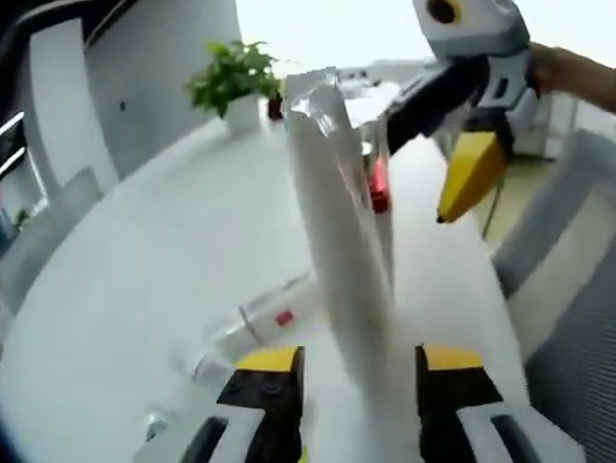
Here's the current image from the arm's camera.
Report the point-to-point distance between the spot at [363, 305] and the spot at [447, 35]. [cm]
around 18.0 cm
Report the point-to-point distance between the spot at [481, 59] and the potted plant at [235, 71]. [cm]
around 82.9 cm
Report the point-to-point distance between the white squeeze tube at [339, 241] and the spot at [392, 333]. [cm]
around 15.8 cm
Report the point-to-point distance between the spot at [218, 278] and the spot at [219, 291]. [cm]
around 2.2 cm
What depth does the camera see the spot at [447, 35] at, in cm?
around 12.1 cm
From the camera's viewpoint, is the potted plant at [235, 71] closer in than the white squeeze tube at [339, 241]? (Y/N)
N
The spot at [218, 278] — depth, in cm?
around 29.0 cm
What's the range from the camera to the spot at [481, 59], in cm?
around 11.9 cm
